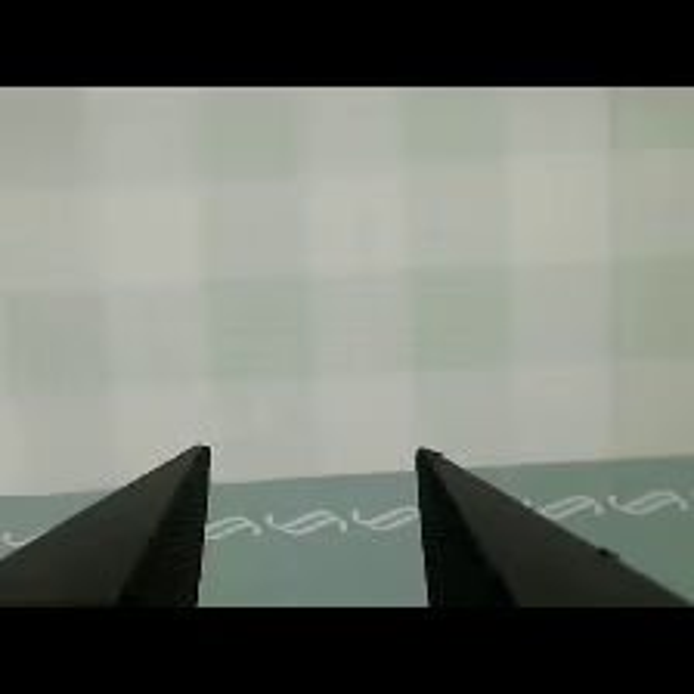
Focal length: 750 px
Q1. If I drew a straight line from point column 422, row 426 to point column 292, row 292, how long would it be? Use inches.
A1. About 3 in.

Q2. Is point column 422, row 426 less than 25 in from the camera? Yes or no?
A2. Yes

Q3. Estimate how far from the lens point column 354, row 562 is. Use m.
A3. Close to 0.31 m.

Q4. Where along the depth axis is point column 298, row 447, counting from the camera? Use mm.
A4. It's roughly 300 mm from the lens.

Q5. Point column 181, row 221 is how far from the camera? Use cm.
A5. Estimated at 29 cm.

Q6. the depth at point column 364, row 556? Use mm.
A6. Maybe 307 mm.

